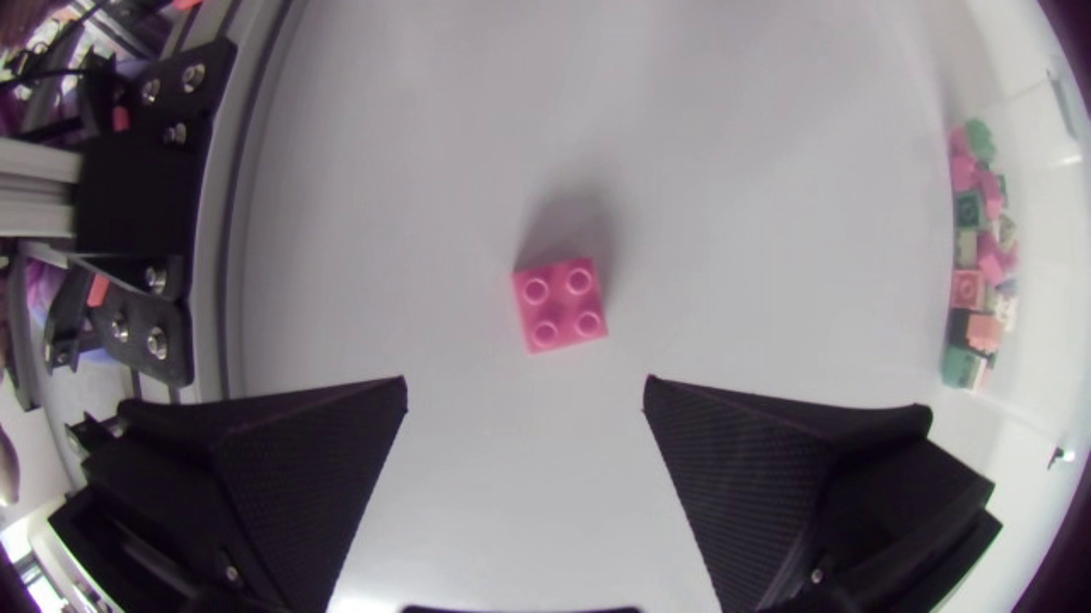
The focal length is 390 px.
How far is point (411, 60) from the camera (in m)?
0.154
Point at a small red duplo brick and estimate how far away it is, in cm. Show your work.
Location: (558, 295)
Endpoints: (520, 314), (600, 296)
Apparent size = √((600 − 520)² + (314 − 296)²) = 82 px
Actual size ≈ 3.0 cm
Distance = focal length × actual size ÷ apparent size = 390 × 3.0 ÷ 82 = 14.3 cm
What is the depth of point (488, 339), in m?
0.162
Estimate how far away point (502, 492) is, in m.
0.167
